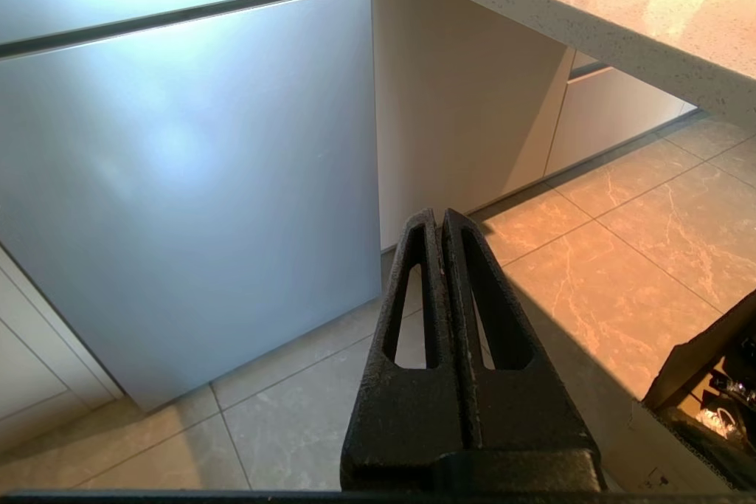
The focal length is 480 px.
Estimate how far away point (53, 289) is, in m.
0.753
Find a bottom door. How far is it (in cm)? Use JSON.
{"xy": [168, 186], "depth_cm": 75.2}
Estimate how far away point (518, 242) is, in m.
1.424
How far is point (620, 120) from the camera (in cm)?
154.9
